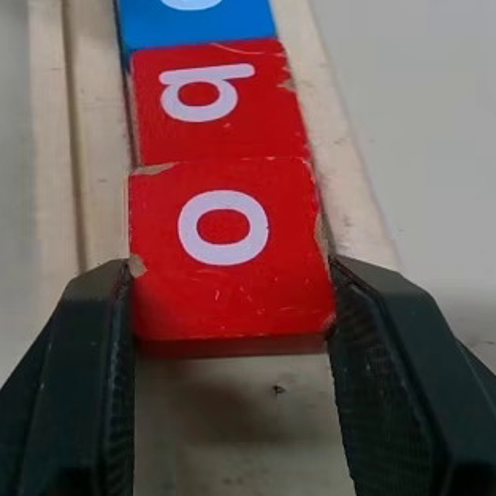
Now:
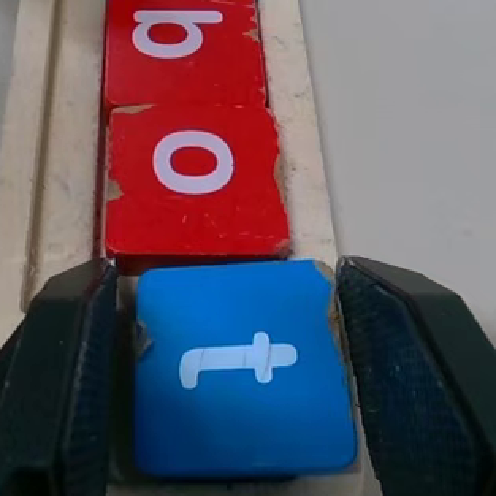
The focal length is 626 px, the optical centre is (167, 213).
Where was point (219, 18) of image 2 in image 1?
[250, 71]
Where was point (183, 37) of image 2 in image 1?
[215, 96]
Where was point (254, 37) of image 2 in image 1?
[289, 88]
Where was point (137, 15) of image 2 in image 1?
[163, 76]
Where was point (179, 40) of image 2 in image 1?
[212, 100]
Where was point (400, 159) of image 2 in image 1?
[451, 197]
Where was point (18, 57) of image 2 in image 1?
[39, 135]
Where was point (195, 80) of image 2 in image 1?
[232, 141]
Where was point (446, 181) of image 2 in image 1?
out of view
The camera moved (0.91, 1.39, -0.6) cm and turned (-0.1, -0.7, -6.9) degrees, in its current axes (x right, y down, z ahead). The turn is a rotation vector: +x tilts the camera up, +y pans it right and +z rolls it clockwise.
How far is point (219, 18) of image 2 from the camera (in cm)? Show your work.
In image 1: (250, 71)
Lens distortion: small
Corrected for the turn = (250, 71) rotated by (0.1, 0.7, 6.9) degrees = (274, 81)
Disparity in y = 81 − 18 = 63 px
Pixels from centre = 81 − 213 = -132 px
Depth = (focal length × move down − pixels from centre × move ahead) / disparity = (626 × 1.39 − (-132) × (-0.6)) / 63 = (870.14 − 79.2) / 63 = 790.94 / 63 = 12.6 cm
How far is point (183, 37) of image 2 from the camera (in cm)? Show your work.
In image 1: (215, 96)
Lens distortion: small
Corrected for the turn = (215, 96) rotated by (0.1, 0.7, 6.9) degrees = (237, 102)
Disparity in y = 102 − 37 = 65 px
Pixels from centre = 102 − 213 = -111 px
Depth = (focal length × move down − pixels from centre × move ahead) / disparity = (626 × 1.39 − (-111) × (-0.6)) / 65 = (870.14 − 66.6) / 65 = 803.54 / 65 = 12.4 cm
